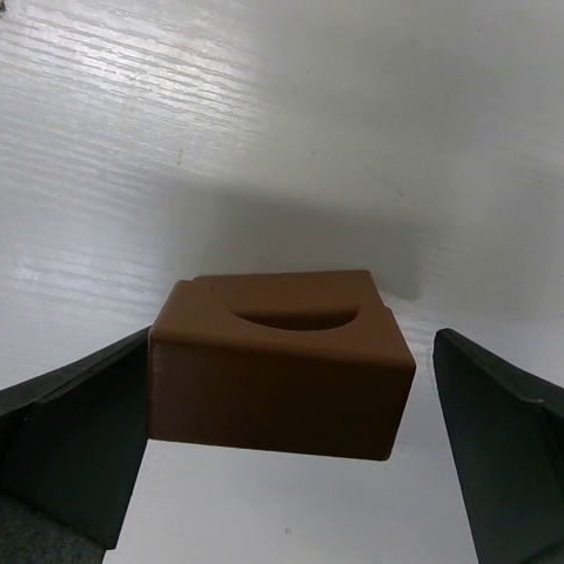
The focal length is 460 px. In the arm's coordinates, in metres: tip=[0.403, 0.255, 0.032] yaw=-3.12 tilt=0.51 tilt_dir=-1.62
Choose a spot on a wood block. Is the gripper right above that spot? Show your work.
Wood block: at (284, 376)
Spot straight below the gripper: (299, 337)
Offset right in the image ≈ -0.004 m
Offset up in the image ≈ 0.011 m (as if seen from straight overhead; perspective puts the point's pixel below the landing spot)
Image right, in the arm's axes = (cos(yaw), sin(yaw)) = (cos(-3.12), sin(-3.12)) = (-1.000, -0.022)
Image up, in the arm's axes = (-sin(yaw), cos(yaw)) = (0.022, -1.000)
Move = offset right * image right + offset up * image up = -0.004 * (-1.000, -0.022) + 0.011 * (0.022, -1.000) = (0.004, -0.011) m
Target = tip + move = (0.403, 0.255) + (0.004, -0.011) = (0.407, 0.244) m
Distance to move = sqrt(0.004^2 + (-0.011)^2) = 0.012 m
Lined up (within 0.02 m)? 0.012 < 0.02, so yes
